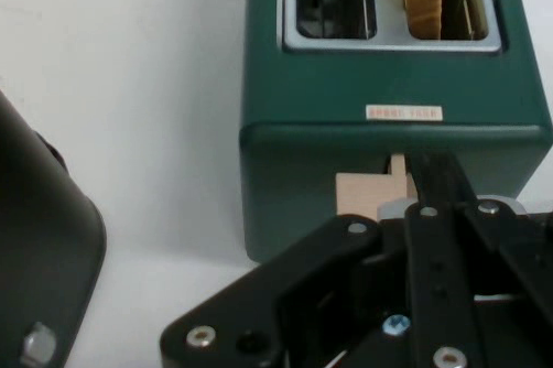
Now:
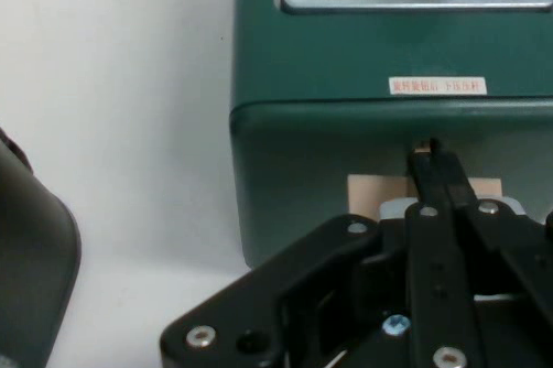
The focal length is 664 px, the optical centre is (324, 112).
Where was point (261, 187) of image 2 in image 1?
[263, 191]
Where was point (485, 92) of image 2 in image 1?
[441, 118]
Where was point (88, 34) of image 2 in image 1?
[113, 55]
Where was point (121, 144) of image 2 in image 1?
[141, 153]
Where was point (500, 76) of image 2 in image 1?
[454, 106]
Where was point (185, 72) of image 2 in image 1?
[198, 90]
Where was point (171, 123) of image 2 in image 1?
[185, 135]
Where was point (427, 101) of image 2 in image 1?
[396, 125]
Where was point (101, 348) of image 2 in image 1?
[123, 326]
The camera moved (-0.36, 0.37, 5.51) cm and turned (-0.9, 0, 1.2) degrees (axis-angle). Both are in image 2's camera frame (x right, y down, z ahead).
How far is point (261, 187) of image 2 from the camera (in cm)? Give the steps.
Match in image 1: (263, 191)
Lens distortion: small
Corrected for the turn = (263, 191) rotated by (0.9, 0, -1.2) degrees = (265, 182)
Disparity in y = 182 - 187 = -5 px, too small to triangulate
Estimated depth ~ 23.4 cm
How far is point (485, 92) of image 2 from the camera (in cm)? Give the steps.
Match in image 1: (441, 118)
Lens distortion: small
Corrected for the turn = (441, 118) rotated by (0.9, 0, -1.2) degrees = (441, 105)
Disparity in x = 441 - 485 = -44 px
Pixels from centre = 441 - 324 = 117 px
Depth = (focal length * move right - pixels from centre * move ahead) / disparity = (664 * (-0.36) - 117 * 5.51) / (-44) = (-239.04 - 644.67) / (-44) = -883.71 / (-44) = 20.1 cm
